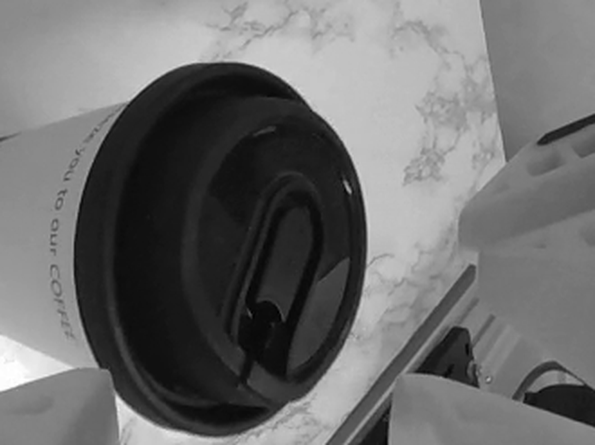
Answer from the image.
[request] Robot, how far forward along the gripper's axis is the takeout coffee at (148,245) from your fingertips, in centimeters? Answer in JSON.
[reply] {"answer_cm": 4.8}
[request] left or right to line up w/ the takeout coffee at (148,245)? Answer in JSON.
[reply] {"answer": "left"}
